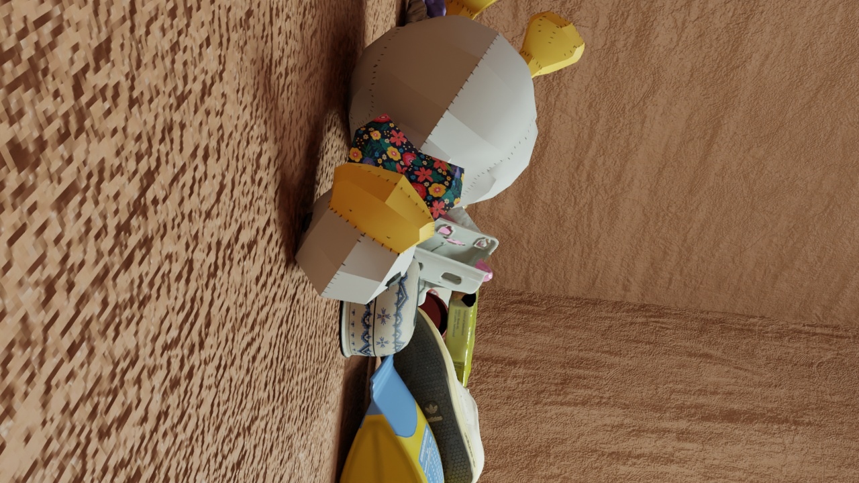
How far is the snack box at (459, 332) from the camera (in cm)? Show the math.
Endpoints: (477, 290), (466, 386)
True size ≈ 14.2 cm
Size in pixels = sqrt((477 - 466)^2 + (386 - 290)^2) = 97 px
Focal length ≈ 620 px
Distance from the camera = focal length * true size / size in pixels = 620 * 14.2 / 97 = 90.8 cm
